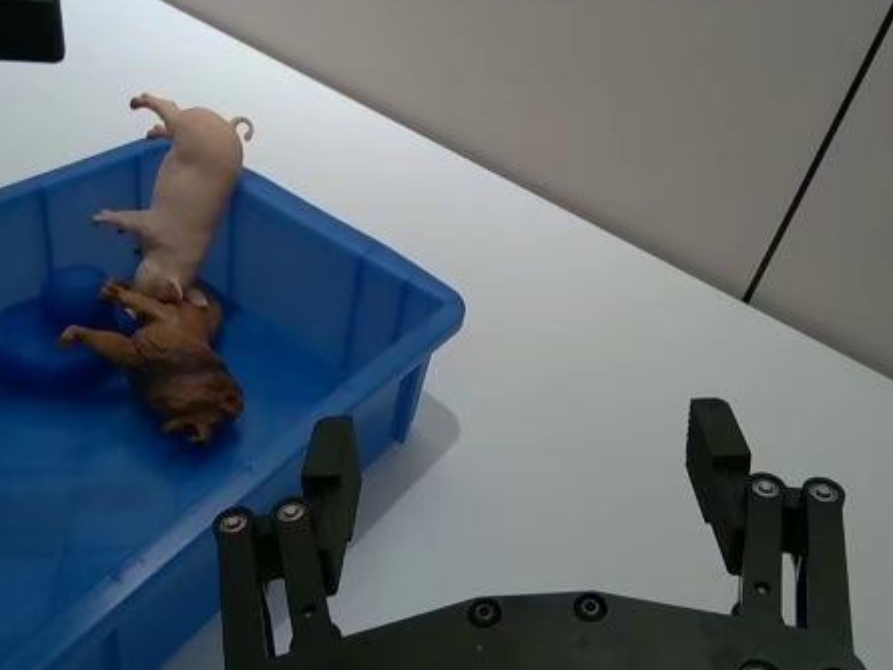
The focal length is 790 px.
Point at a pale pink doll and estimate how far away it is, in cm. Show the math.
Location: (187, 191)
Edge pixels: (139, 287), (195, 107)
Size in the image = √((195 - 139)² + (287 - 107)²) = 189 px
Physical size ≈ 8.1 cm
Depth = focal length · physical size / size in the image = 790 · 8.1 / 189 = 33.9 cm
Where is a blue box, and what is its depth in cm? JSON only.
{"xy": [368, 273], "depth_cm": 34.0}
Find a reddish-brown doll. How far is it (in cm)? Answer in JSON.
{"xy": [175, 368], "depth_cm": 31.3}
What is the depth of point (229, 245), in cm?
37.9
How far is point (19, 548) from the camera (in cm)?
26.9
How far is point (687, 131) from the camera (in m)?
0.494
